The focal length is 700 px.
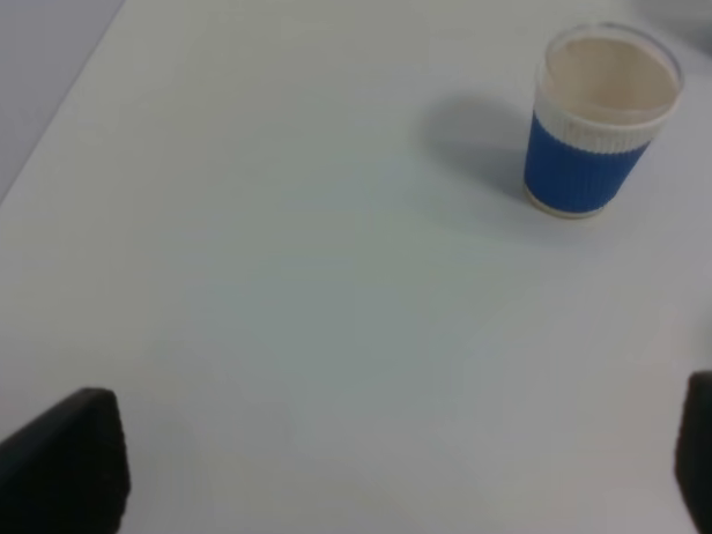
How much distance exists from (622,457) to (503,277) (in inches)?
4.54

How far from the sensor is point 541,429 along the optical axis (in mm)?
350

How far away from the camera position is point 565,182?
0.393 metres

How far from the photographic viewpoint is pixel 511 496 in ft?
1.078

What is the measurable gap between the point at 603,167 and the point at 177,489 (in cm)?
26.8

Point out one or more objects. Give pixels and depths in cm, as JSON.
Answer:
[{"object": "short blue-sleeved paper cup", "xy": [598, 118], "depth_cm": 35.1}]

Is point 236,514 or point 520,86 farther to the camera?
point 520,86

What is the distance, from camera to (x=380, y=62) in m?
0.504

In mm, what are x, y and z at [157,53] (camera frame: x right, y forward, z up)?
(-144, 516, 155)

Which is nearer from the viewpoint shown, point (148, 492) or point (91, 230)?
point (148, 492)

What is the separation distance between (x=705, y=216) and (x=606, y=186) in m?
0.078

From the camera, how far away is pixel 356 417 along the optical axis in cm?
35.1

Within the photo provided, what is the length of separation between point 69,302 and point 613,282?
305 mm

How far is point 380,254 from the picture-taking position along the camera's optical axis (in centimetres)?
41.5

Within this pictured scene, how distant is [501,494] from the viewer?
32.9cm

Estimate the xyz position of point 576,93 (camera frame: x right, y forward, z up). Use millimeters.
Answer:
(120, 383, 94)

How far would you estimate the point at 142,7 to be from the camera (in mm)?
545

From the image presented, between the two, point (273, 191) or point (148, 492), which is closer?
point (148, 492)
